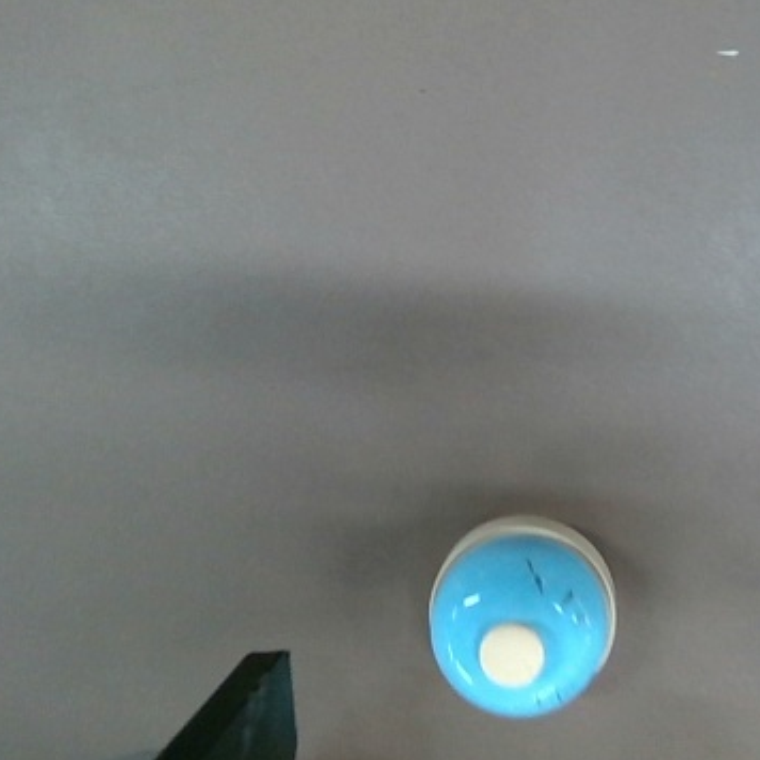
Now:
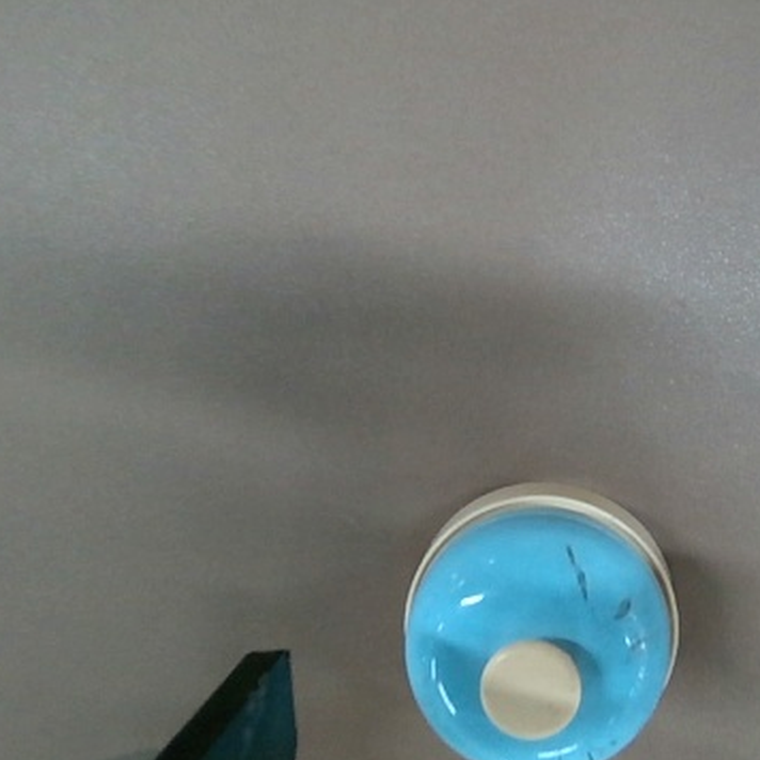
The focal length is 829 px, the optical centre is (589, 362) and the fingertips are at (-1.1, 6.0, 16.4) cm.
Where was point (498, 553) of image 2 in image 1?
[486, 567]
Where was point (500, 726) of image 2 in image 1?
[496, 682]
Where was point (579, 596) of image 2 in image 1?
[537, 591]
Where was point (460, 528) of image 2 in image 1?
[464, 549]
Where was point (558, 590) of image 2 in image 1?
[523, 589]
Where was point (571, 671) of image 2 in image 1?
[536, 641]
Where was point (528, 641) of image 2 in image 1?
[507, 623]
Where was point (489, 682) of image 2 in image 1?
[485, 652]
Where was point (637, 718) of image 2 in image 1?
[588, 669]
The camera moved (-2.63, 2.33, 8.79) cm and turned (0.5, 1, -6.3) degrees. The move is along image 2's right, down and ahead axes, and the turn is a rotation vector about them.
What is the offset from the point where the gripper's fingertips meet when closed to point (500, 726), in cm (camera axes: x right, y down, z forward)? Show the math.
Same point in image 1: (496, 682)
Lens distortion: small
Corrected for the turn = (496, 682) rotated by (-0.5, -1, 6.3) degrees = (446, 678)
Disparity in x = 446 - 500 = -54 px
Pixels from centre = 446 - 589 = -143 px
Depth = (focal length × move right - pixels from centre × move ahead) / disparity = (829 × (-2.63) - (-143) × 8.79) / (-54) = (-2180.27 - (-1256.97)) / (-54) = -923.3 / (-54) = 17.1 cm
Right of the camera = (x - centre x) × depth / focal length = (500 - 589) × 17.1 / 829 = -1.8 cm
Down from the camera = (y - centre y) × depth / focal length = (726 - 362) × 17.1 / 829 = 7.5 cm
From the fingertips = (right, down, depth) - fingertips = (-1.8, 7.5, 17.1) - (-1.1, 6.0, 16.4) = (-0.7, 1.5, 0.7) cm
If I closed now, would that point be between the fingertips? maybe
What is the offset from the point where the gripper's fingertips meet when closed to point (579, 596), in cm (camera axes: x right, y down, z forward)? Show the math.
Same point in image 1: (537, 591)
Lens distortion: small
Corrected for the turn = (537, 591) rotated by (-0.5, -1, 6.3) degrees = (497, 591)
Disparity in x = 497 - 579 = -82 px
Pixels from centre = 497 - 589 = -92 px
Depth = (focal length × move right - pixels from centre × move ahead) / disparity = (829 × (-2.63) - (-92) × 8.79) / (-82) = (-2180.27 - (-808.68)) / (-82) = -1371.59 / (-82) = 16.7 cm
Right of the camera = (x - centre x) × depth / focal length = (579 - 589) × 16.7 / 829 = -0.2 cm
Down from the camera = (y - centre y) × depth / focal length = (596 - 362) × 16.7 / 829 = 4.7 cm
From the fingertips = (right, down, depth) - fingertips = (-0.2, 4.7, 16.7) - (-1.1, 6.0, 16.4) = (0.9, -1.3, 0.3) cm
If I closed now, would that point be between the fingertips? maybe
